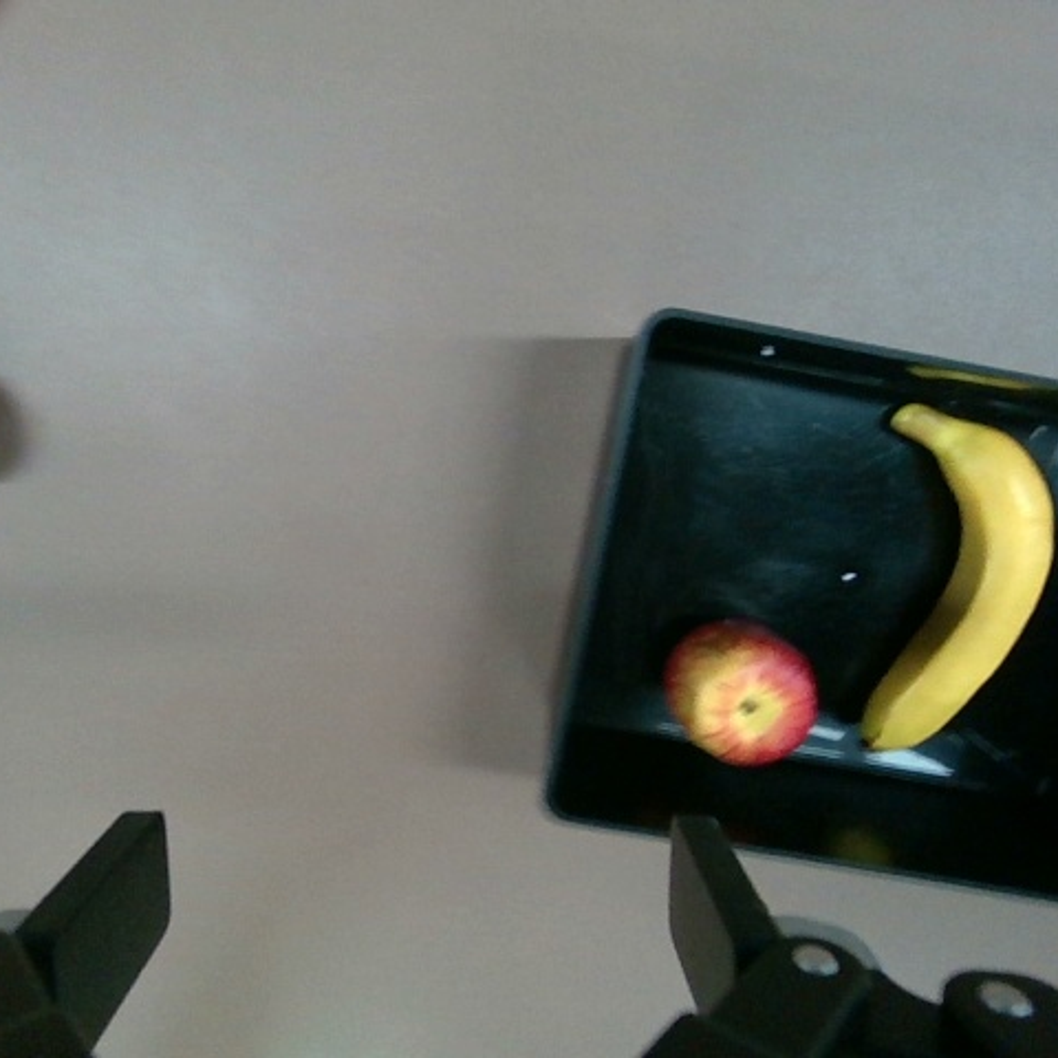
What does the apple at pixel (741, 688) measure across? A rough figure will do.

~78 mm.

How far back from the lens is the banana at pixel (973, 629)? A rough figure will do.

~445 mm.

